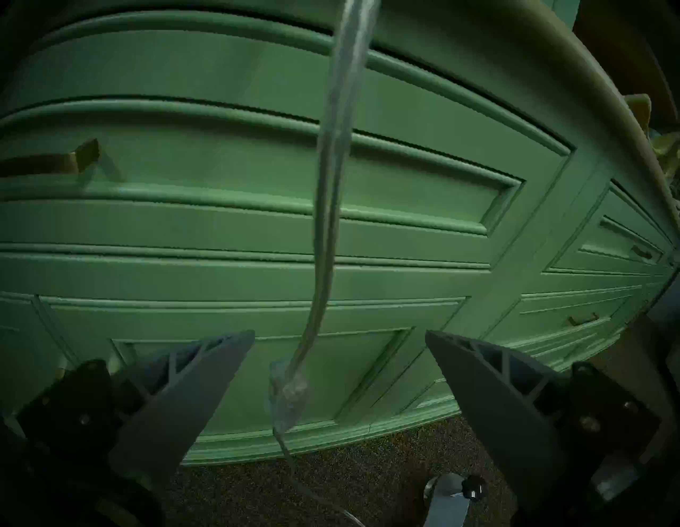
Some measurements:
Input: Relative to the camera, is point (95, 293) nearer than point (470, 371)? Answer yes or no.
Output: No.
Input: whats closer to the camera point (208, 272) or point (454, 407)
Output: Point (208, 272) is closer.
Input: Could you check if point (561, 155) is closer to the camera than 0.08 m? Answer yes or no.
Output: No.
